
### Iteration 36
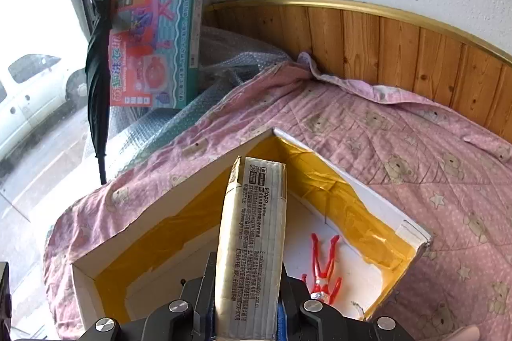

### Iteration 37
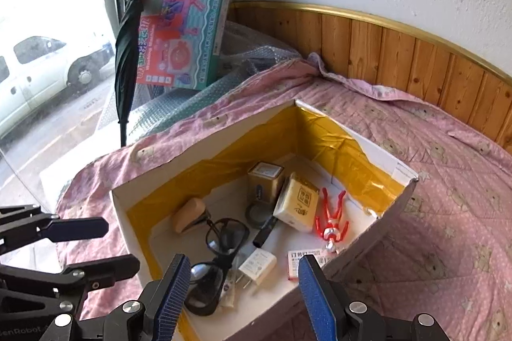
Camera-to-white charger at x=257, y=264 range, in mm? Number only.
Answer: 296
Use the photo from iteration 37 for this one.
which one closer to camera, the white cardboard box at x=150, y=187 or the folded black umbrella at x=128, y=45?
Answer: white cardboard box
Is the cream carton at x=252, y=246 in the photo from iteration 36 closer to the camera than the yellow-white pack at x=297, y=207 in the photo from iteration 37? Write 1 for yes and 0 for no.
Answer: 1
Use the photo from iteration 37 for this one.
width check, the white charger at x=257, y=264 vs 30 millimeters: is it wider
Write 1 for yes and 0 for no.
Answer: 1
